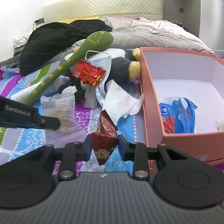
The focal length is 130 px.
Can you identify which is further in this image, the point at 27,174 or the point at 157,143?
the point at 157,143

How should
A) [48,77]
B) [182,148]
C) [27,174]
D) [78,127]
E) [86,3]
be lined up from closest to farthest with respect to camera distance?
1. [27,174]
2. [182,148]
3. [78,127]
4. [48,77]
5. [86,3]

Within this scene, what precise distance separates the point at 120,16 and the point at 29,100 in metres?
1.767

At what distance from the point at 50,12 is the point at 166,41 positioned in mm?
1774

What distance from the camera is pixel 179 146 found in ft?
0.448

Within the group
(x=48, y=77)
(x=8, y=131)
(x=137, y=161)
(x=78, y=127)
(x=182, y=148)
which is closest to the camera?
(x=137, y=161)

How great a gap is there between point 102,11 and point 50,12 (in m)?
0.794

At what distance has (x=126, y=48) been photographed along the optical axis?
23.20 inches

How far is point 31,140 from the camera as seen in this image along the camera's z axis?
275 mm

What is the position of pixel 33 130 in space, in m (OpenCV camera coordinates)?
(-0.212, 0.053, 0.299)

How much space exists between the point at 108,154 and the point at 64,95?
0.137m

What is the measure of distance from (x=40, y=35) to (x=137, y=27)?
27.99 inches

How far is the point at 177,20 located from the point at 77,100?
2.132 meters

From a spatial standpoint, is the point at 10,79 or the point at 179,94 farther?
the point at 10,79

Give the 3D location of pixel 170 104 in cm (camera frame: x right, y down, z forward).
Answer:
(13.6, -1.6, 27.7)

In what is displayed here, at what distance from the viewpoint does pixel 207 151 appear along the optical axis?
5.69 inches

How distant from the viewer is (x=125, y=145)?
10.4cm

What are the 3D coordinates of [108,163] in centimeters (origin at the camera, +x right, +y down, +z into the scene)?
(-0.7, 9.7, 22.7)

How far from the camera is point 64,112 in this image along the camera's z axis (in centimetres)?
20.8

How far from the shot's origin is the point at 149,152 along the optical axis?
0.088 metres

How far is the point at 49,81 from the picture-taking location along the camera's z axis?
1.177 feet

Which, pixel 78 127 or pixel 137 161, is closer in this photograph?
pixel 137 161

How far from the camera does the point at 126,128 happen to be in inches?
11.11
